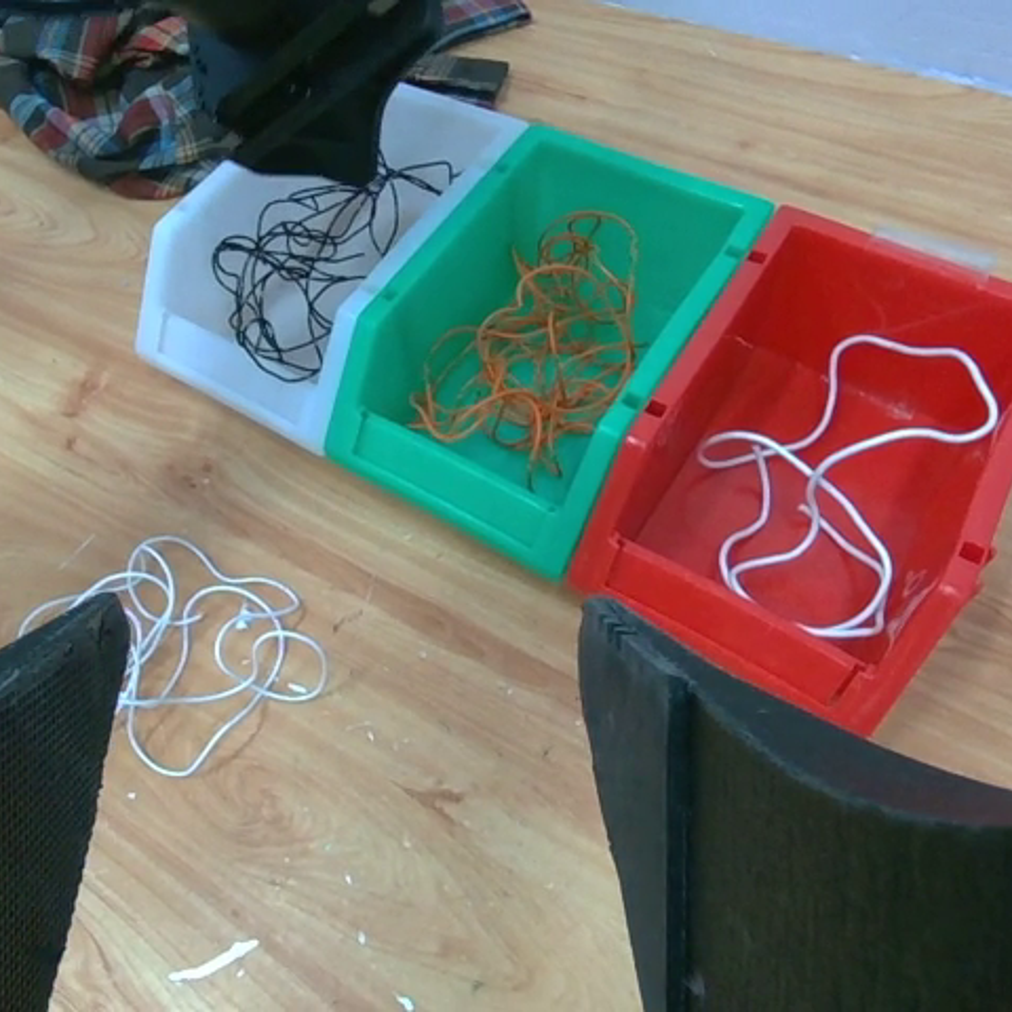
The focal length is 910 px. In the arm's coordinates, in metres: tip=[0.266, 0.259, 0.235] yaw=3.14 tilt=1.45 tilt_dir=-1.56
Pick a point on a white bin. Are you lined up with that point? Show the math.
White bin: at (439, 127)
Spot straight below the gripper: (450, 884)
Gap right in the picture ≈ 0.012 m
Gap up in the picture ≈ 0.335 m
Picture right, in the arm's axes = (cos(yaw), sin(yaw)) = (cos(3.14), sin(3.14)) = (-1.000, 0.002)
Picture up, in the arm's axes = (-sin(yaw), cos(yaw)) = (-0.002, -1.000)
Move = gap right × picture right + gap up × picture up = 0.012 × (-1.000, 0.002) + 0.335 × (-0.002, -1.000) = (-0.013, -0.335) m
Target = tip + move = (0.266, 0.259) + (-0.013, -0.335) = (0.253, -0.076) m
Distance to move = √((-0.013)² + (-0.335)²) = 0.335 m
Lined up (within 0.02 m)? 0.335 ≥ 0.02, so no
